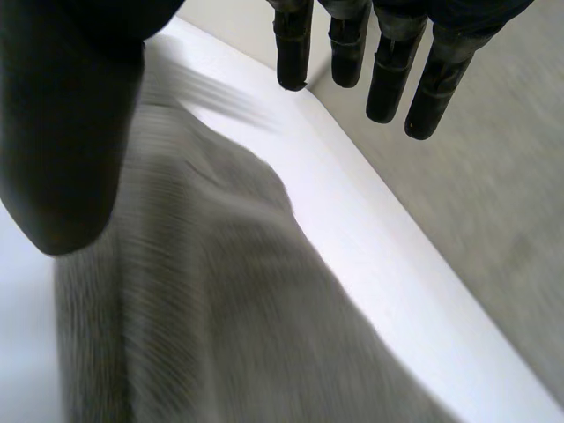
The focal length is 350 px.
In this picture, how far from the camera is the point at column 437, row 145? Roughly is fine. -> About 0.66 m from the camera.
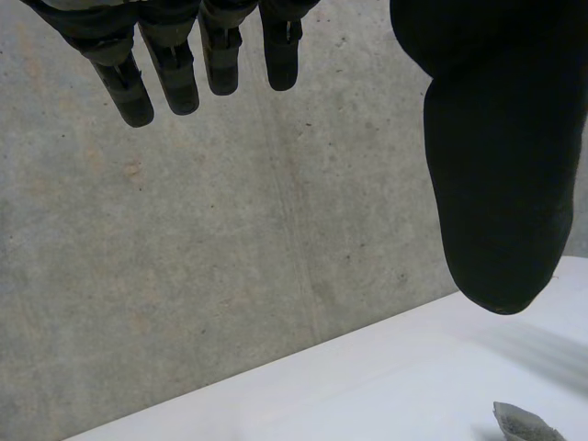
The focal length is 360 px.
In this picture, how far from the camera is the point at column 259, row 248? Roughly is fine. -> About 0.68 m from the camera.
